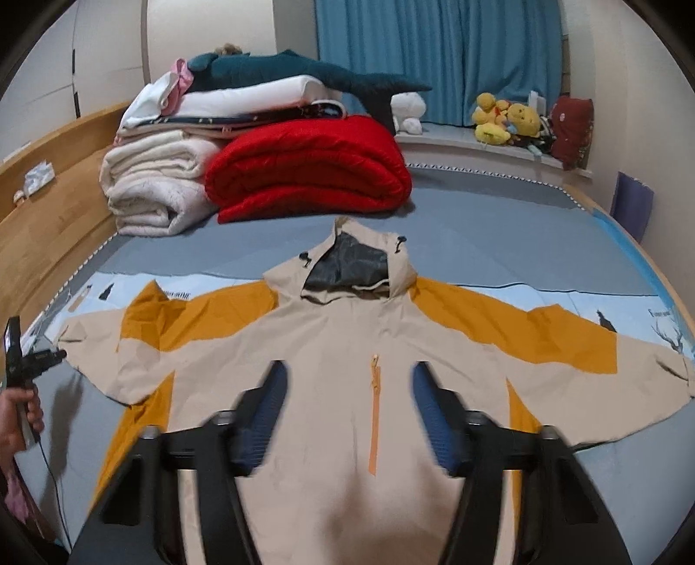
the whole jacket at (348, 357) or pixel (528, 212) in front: The whole jacket at (348, 357).
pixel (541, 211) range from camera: 67.8 cm.
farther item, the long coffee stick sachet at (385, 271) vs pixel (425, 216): No long coffee stick sachet in view.
